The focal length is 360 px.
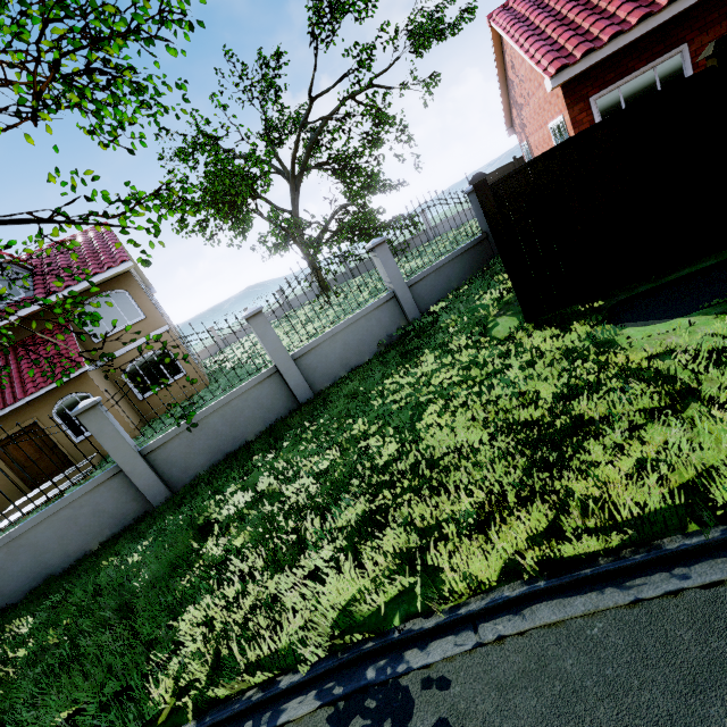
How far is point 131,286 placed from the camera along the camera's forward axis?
1582 cm

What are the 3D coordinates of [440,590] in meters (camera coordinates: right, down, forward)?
(0.65, 1.92, 3.09)

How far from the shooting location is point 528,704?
7.07ft

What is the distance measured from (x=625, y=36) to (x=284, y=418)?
11.4 metres

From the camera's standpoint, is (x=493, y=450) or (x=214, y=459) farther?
(x=214, y=459)

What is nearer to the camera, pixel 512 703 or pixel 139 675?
pixel 512 703

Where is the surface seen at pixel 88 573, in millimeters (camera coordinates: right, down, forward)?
(-4896, 3725, 6461)

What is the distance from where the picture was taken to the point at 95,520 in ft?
23.9

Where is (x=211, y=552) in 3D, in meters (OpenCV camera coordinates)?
(-2.04, 2.54, 4.89)

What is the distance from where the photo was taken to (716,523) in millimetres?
2535

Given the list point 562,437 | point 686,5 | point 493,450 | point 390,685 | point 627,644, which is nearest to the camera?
point 627,644

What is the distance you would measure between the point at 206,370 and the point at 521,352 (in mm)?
21621

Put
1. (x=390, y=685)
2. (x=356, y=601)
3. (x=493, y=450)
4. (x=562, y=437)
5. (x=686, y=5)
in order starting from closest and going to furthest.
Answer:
(x=390, y=685) < (x=356, y=601) < (x=562, y=437) < (x=493, y=450) < (x=686, y=5)

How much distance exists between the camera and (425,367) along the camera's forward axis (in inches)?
283

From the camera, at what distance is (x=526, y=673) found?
7.54 ft

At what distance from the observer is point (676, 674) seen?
77.7 inches

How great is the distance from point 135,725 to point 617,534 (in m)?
4.55

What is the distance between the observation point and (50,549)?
699 cm

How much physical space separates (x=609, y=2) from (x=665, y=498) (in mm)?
11889

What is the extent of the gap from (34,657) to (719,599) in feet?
23.1

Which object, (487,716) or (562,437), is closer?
(487,716)

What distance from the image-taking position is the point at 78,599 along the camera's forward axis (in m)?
5.54

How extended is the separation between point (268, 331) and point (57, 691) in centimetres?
627
